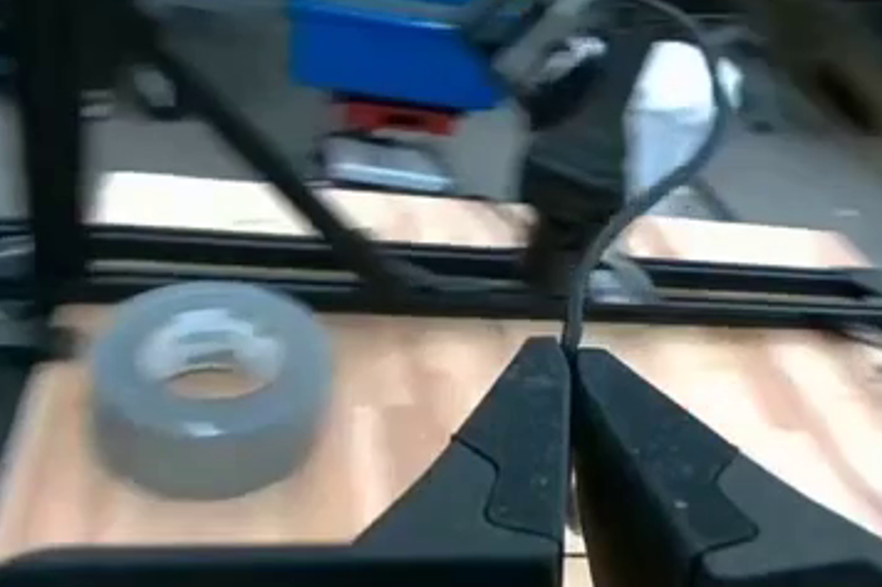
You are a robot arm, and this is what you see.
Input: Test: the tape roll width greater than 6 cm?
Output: Yep
